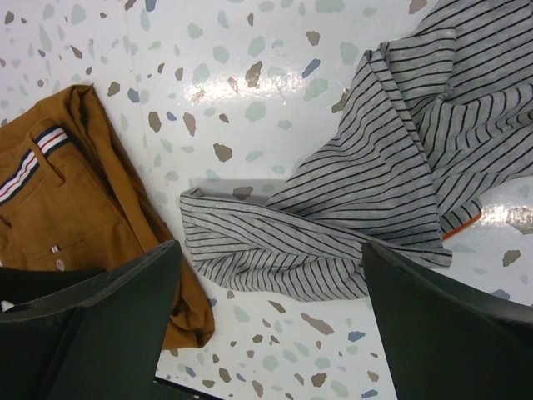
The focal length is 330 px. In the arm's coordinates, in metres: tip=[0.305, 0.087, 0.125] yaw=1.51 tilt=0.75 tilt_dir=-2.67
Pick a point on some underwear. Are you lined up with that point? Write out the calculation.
Underwear: at (350, 192)
Going straight down, the gripper lands at: (327, 201)
Error right in the picture ≈ 0.016 m
Error up in the picture ≈ 0.008 m
Picture right, in the arm's axes = (cos(yaw), sin(yaw)) = (cos(1.51), sin(1.51)) = (0.061, 0.998)
Picture up, in the arm's axes = (-sin(yaw), cos(yaw)) = (-0.998, 0.061)
Move = error right × picture right + error up × picture up = 0.016 × (0.061, 0.998) + 0.008 × (-0.998, 0.061) = (-0.007, 0.016) m
New position = tip + move = (0.305, 0.087) + (-0.007, 0.016) = (0.298, 0.103) m
Distance to move = √((-0.007)² + 0.016²) = 0.017 m
Lined up (within 0.02 m)? 0.017 < 0.02, so yes
